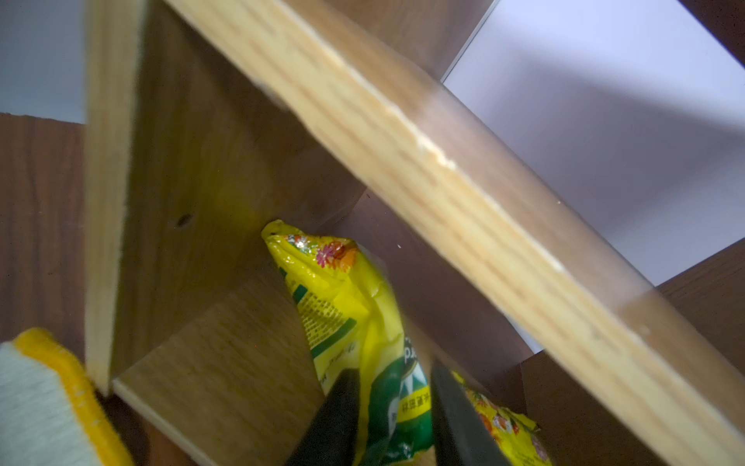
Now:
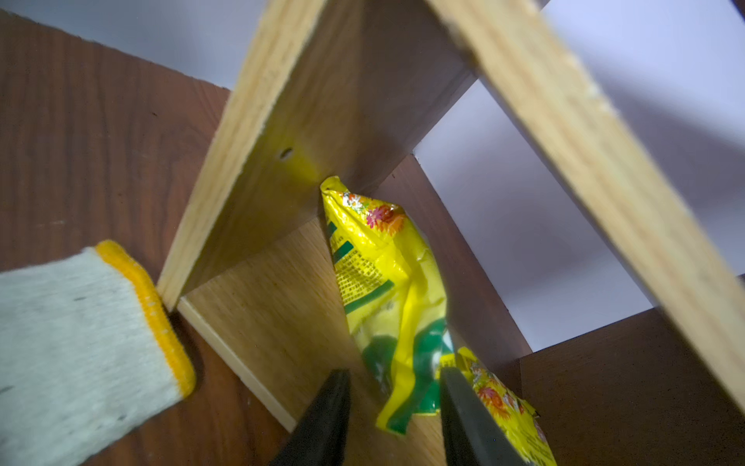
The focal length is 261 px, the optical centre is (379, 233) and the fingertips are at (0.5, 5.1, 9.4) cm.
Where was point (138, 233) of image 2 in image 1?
[73, 311]
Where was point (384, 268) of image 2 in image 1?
[343, 307]
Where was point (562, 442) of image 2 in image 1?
[570, 453]
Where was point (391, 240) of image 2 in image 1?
[346, 276]
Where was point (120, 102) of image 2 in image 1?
[53, 174]
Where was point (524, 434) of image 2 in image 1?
[519, 458]
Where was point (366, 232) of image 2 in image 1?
[318, 272]
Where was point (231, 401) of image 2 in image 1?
out of view
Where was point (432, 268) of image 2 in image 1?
[388, 302]
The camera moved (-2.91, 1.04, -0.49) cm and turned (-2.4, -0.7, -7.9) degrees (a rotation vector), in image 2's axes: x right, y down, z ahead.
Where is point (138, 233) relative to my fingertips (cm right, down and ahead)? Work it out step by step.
Match in image 1: (73, 311)
Lens distortion: small
With the camera's turn undone = (73, 311) rotated by (2.4, 0.7, 7.9) degrees = (76, 257)
Parallax in x = 76 - 138 = -62 px
Pixels from centre = 76 - 379 = -303 px
Depth = (focal length * move right - pixels from centre * move ahead) / parallax = (261 * (-2.91) - (-303) * (-0.49)) / (-62) = (-759.51 - 148.47) / (-62) = -907.98 / (-62) = 14.6 cm
Right of the camera = (x - centre x) * depth / focal length = (138 - 379) * 14.6 / 261 = -13.5 cm
Down from the camera = (y - centre y) * depth / focal length = (233 - 233) * 14.6 / 261 = 0.0 cm
Offset = (right, down, depth) - fingertips = (-13.5, 0.0, 14.6) - (0.5, 5.1, 9.4) = (-14.0, -5.1, 5.2) cm
If I closed now, would that point be between the fingertips? no
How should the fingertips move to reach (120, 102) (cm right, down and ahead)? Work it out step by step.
Match in image 1: (53, 174)
Lens distortion: small
With the camera's turn undone = (53, 174) rotated by (2.4, 0.7, 7.9) degrees = (68, 119)
Parallax in x = 68 - 120 = -52 px
Pixels from centre = 68 - 379 = -311 px
Depth = (focal length * move right - pixels from centre * move ahead) / parallax = (261 * (-2.91) - (-311) * (-0.49)) / (-52) = (-759.51 - 152.39) / (-52) = -911.9 / (-52) = 17.5 cm
Right of the camera: about -17.5 cm
Down from the camera: about -8.2 cm
Offset = (right, down, depth) - fingertips = (-17.5, -8.2, 17.5) - (0.5, 5.1, 9.4) = (-18.0, -13.3, 8.1) cm
If I closed now, would that point be between the fingertips? no
